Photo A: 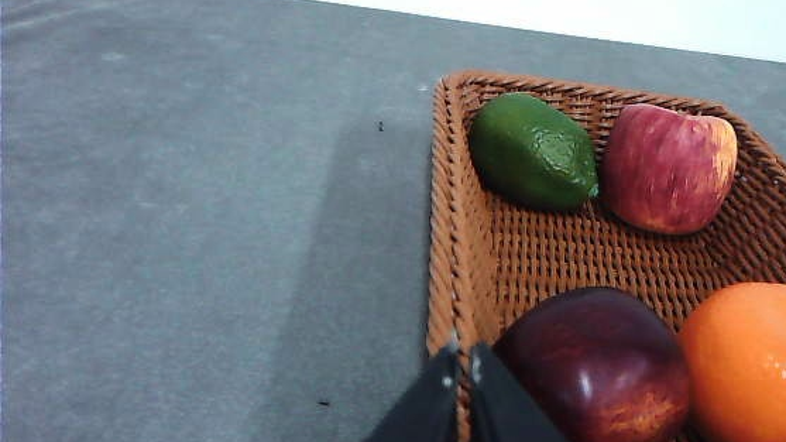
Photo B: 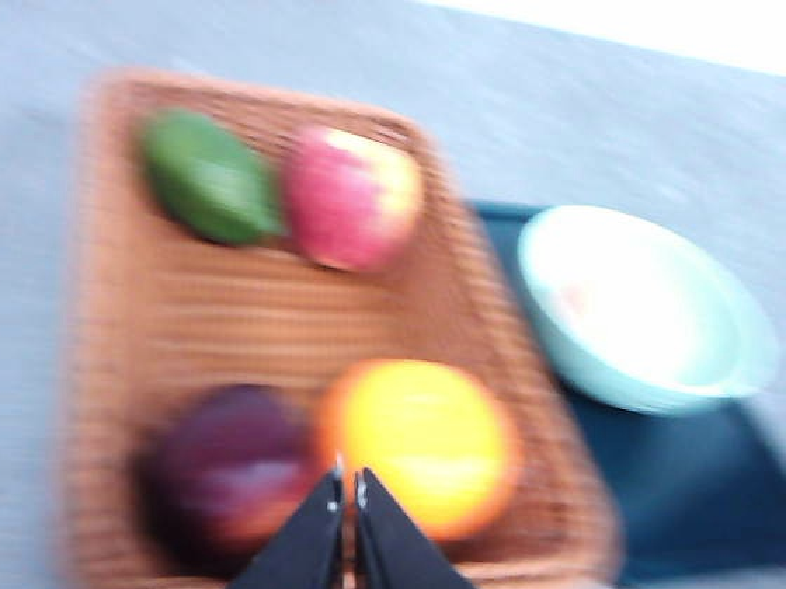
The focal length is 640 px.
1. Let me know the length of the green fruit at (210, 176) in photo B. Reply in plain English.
I'd guess 92mm.
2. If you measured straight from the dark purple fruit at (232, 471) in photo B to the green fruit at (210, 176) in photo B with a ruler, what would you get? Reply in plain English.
It comes to 172mm.
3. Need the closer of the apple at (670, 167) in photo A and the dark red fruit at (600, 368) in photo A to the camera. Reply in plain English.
That's the dark red fruit.
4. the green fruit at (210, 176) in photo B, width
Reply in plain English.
Roughly 55mm.
